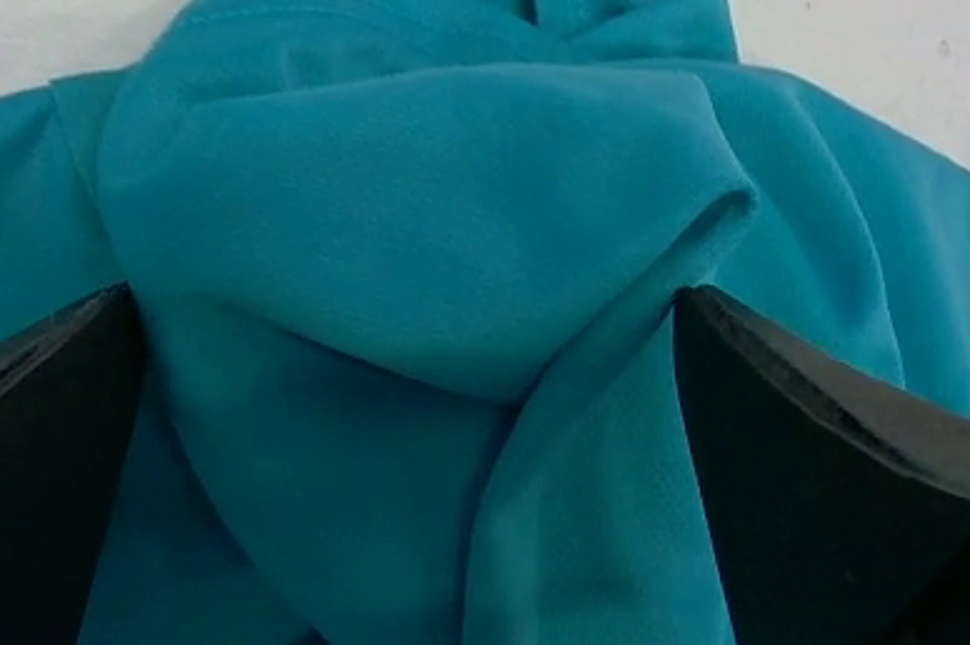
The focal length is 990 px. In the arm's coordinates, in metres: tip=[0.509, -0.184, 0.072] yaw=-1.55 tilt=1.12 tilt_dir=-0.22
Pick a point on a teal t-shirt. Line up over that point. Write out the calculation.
Teal t-shirt: pixel (428, 156)
Where the gripper would land: (411, 304)
Gap right in the picture ~ 0.001 m
Gap up in the picture ~ 0.022 m
Picture right, in the arm's axes = (cos(yaw), sin(yaw)) = (cos(-1.55), sin(-1.55)) = (0.021, -1.000)
Picture up, in the arm's axes = (-sin(yaw), cos(yaw)) = (1.000, 0.021)
Move = gap right * picture right + gap up * picture up = 0.001 * (0.021, -1.000) + 0.022 * (1.000, 0.021) = (0.022, -0.001) m
New position = tip + move = (0.509, -0.184) + (0.022, -0.001) = (0.531, -0.185) m
Length of the move = sqrt(0.022**2 + (-0.001)**2) = 0.022 m
Lined up already (within 0.02 m)? 0.022 >= 0.02, so no
